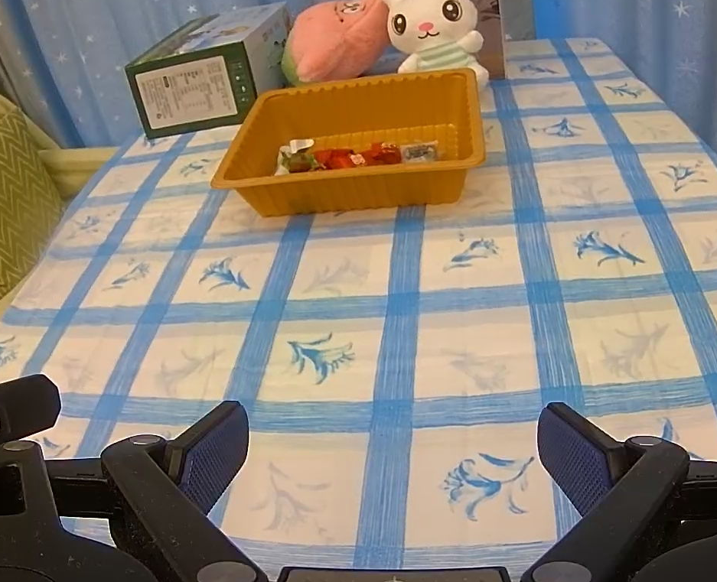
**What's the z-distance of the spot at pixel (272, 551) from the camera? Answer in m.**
0.326

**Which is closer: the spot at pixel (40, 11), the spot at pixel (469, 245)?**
spot at pixel (469, 245)

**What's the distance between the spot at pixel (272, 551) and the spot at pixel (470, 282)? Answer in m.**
0.272

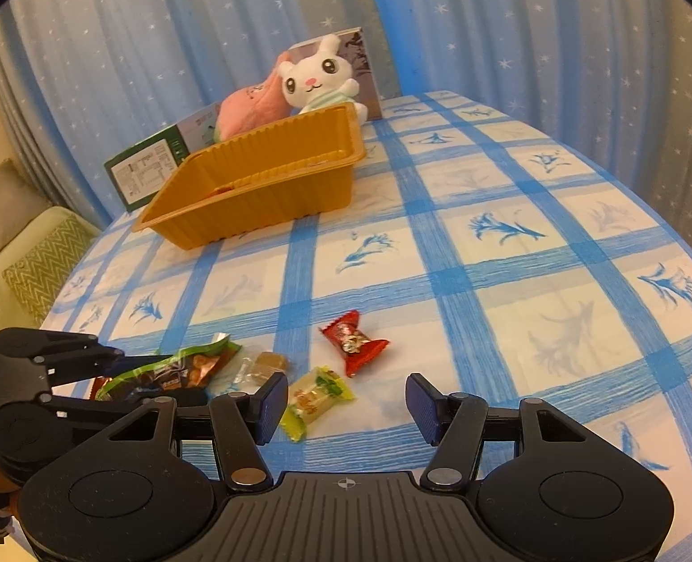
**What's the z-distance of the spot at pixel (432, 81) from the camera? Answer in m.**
0.707

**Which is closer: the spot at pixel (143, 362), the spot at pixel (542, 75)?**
spot at pixel (143, 362)

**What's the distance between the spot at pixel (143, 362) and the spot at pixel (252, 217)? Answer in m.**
0.200

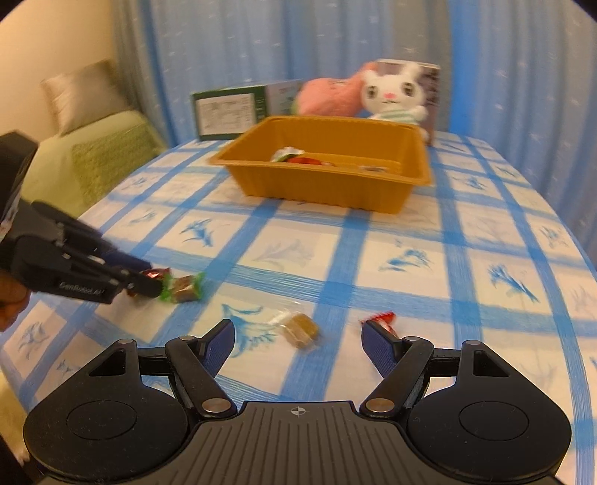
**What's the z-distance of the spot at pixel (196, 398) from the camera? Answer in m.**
0.059

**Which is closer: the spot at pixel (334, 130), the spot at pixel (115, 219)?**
spot at pixel (115, 219)

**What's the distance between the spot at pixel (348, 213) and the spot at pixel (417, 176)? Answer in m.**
0.096

